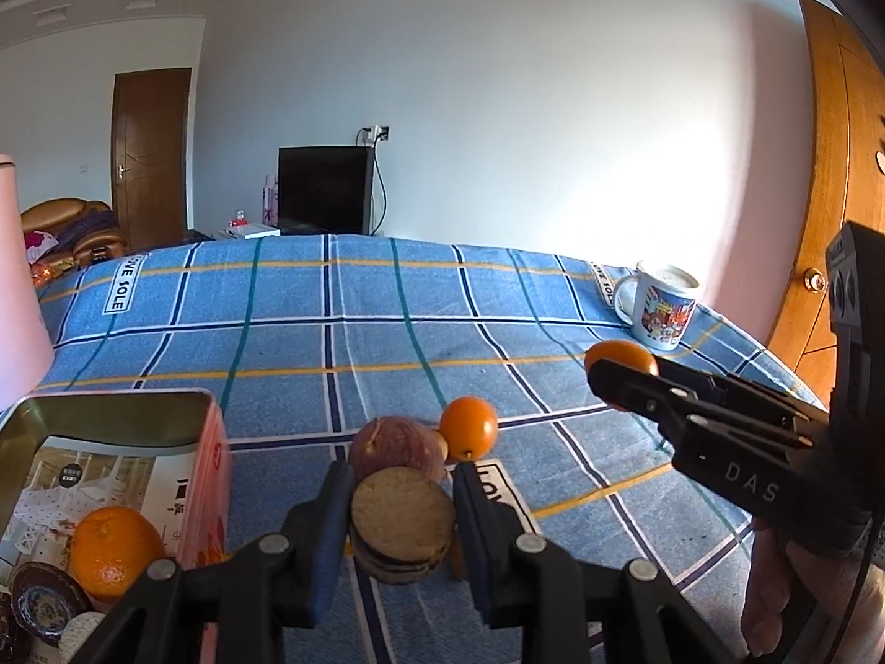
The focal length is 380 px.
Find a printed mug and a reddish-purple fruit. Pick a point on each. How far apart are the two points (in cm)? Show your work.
Printed mug: at (665, 294), depth ≈ 37.1 cm
Reddish-purple fruit: at (390, 440), depth ≈ 16.5 cm
Offset in the image plane ≈ 35.0 cm
Depth offset = 37.1 - 16.5 = 20.6 cm
Total distance = sqrt(offset in the image plane^2 + depth offset^2) = sqrt(35.0^2 + 20.6^2) = 40.6 cm
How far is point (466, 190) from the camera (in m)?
1.34
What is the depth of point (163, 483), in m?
0.17
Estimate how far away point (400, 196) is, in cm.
157.2
